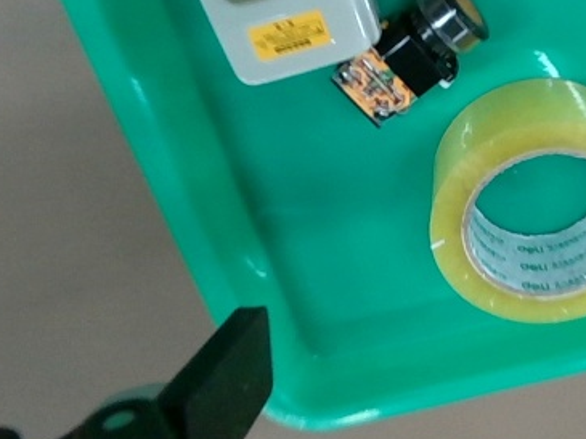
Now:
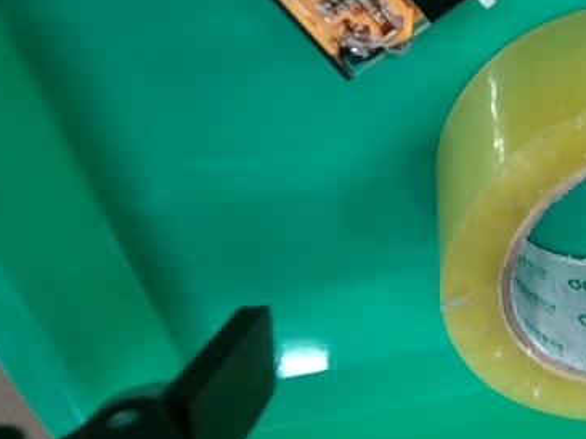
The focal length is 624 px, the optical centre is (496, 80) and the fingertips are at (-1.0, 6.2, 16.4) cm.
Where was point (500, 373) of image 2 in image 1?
[468, 289]
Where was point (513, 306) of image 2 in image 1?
[472, 249]
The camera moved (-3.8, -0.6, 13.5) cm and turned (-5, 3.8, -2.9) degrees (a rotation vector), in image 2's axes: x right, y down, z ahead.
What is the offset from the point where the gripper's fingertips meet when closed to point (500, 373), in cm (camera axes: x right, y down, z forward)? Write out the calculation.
In image 1: (468, 289)
Lens distortion: small
With the camera's turn undone = (468, 289) rotated by (5, -3.8, 2.9) degrees = (419, 228)
Parallax in y = 228 - 373 = -145 px
Pixels from centre = 228 - 80 = 148 px
Depth = (focal length × move down - pixels from centre × move ahead) / parallax = (624 × (-0.6) - 148 × 13.5) / (-145) = (-374.4 - 1998) / (-145) = -2372.4 / (-145) = 16.4 cm
Right of the camera = (x - centre x) × depth / focal length = (500 - 496) × 16.4 / 624 = 0.1 cm
Down from the camera = (y - centre y) × depth / focal length = (373 - 80) × 16.4 / 624 = 7.7 cm
From the fingertips = (right, down, depth) - fingertips = (0.1, 7.7, 16.4) - (-1.0, 6.2, 16.4) = (1.1, 1.5, 0.0) cm
Between the fingers? maybe
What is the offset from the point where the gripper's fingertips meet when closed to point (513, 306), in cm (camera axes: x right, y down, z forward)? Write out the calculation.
In image 1: (472, 249)
Lens distortion: small
With the camera's turn undone = (472, 249) rotated by (5, -3.8, 2.9) degrees = (424, 190)
Parallax in y = 190 - 306 = -116 px
Pixels from centre = 190 - 80 = 110 px
Depth = (focal length × move down - pixels from centre × move ahead) / parallax = (624 × (-0.6) - 110 × 13.5) / (-116) = (-374.4 - 1485) / (-116) = -1859.4 / (-116) = 16.0 cm
Right of the camera = (x - centre x) × depth / focal length = (513 - 496) × 16.0 / 624 = 0.4 cm
Down from the camera = (y - centre y) × depth / focal length = (306 - 80) × 16.0 / 624 = 5.8 cm
From the fingertips = (right, down, depth) - fingertips = (0.4, 5.8, 16.0) - (-1.0, 6.2, 16.4) = (1.4, -0.4, -0.4) cm
Between the fingers? yes
